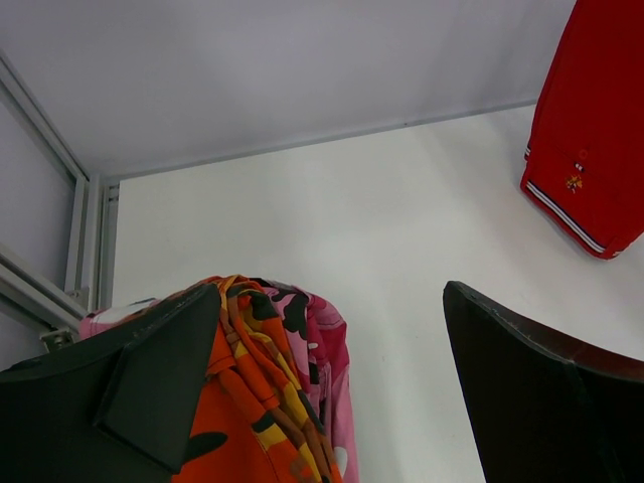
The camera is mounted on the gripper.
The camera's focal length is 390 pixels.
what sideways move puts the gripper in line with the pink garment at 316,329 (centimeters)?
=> Left by 1.1 cm
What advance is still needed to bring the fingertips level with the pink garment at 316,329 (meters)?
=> 0.077 m
